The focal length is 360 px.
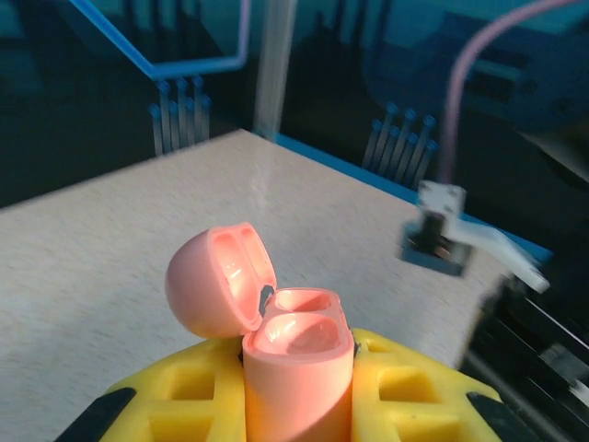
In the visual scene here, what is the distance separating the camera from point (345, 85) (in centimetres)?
70.0

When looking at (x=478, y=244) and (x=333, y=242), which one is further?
(x=333, y=242)

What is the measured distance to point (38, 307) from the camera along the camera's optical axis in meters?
0.35

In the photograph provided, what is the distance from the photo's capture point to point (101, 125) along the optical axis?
53.1cm

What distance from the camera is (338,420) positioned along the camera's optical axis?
0.06 metres

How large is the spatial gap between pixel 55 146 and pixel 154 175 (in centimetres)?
14.3

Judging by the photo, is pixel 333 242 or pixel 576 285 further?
pixel 333 242

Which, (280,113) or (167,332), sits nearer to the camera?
(167,332)

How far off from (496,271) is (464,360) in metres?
0.40

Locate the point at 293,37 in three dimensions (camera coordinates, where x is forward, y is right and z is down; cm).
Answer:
(72.2, -0.3, -37.1)

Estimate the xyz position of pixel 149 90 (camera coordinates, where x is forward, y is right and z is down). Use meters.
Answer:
(0.570, -0.232, -0.208)

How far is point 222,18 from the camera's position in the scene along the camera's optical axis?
623 millimetres

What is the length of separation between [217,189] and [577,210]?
1.873 ft

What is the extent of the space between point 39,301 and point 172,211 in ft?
0.66

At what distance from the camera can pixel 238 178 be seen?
62.4 centimetres

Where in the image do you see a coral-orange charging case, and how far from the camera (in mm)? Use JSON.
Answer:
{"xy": [299, 364], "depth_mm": 60}

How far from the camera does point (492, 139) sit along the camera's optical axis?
1.924 feet

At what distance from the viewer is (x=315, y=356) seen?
0.06 metres
